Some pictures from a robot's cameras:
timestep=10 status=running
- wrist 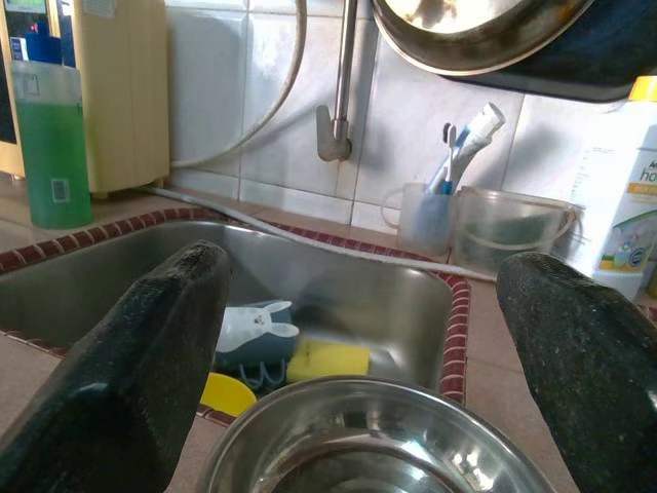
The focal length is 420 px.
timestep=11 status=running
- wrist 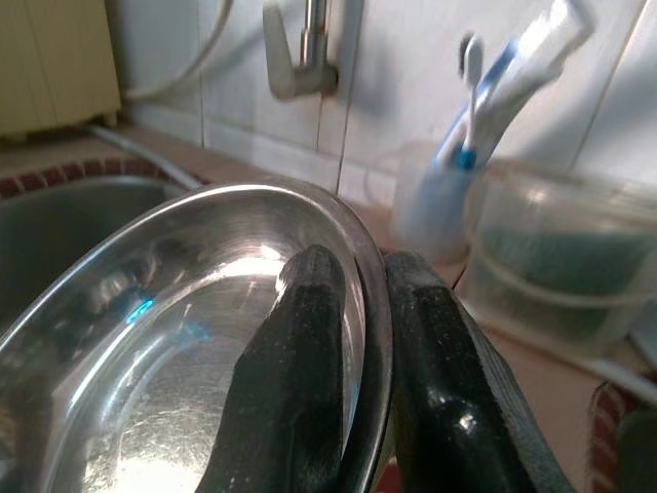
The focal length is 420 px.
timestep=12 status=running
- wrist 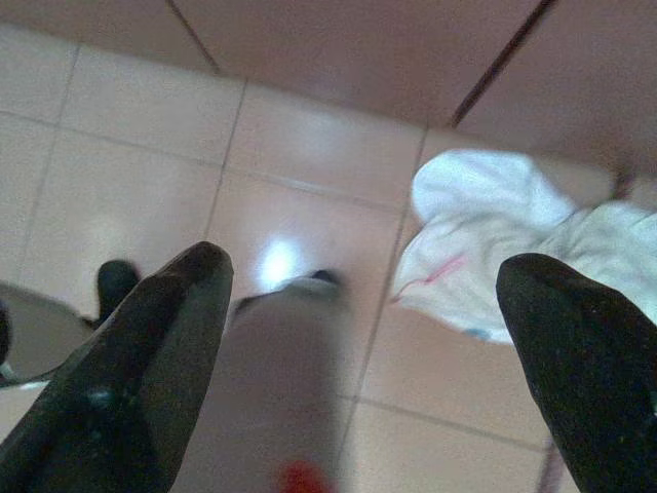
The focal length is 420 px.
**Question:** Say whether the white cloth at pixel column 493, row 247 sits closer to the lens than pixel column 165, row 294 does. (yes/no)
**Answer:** no

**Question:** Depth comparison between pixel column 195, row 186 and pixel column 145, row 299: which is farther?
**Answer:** pixel column 195, row 186

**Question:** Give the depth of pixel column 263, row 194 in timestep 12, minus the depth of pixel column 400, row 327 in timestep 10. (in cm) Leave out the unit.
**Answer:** 13.8

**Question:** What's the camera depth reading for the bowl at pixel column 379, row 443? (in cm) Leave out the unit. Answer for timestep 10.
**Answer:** 21.4

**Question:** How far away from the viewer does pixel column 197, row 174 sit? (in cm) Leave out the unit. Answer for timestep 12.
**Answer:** 66.1

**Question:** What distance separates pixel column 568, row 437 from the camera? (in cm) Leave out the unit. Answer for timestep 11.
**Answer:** 20.5

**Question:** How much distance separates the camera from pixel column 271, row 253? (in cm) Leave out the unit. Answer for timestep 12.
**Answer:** 66.2

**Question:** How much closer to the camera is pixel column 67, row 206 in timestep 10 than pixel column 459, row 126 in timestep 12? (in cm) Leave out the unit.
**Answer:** 12.1

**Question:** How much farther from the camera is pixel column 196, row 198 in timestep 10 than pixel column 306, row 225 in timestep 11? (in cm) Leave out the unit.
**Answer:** 47.3

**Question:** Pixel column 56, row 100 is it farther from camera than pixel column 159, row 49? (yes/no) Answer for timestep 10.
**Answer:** no

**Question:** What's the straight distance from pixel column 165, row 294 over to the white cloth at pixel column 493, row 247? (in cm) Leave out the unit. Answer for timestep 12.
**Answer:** 61.8

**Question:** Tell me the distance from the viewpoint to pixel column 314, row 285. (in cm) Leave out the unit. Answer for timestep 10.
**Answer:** 55.9

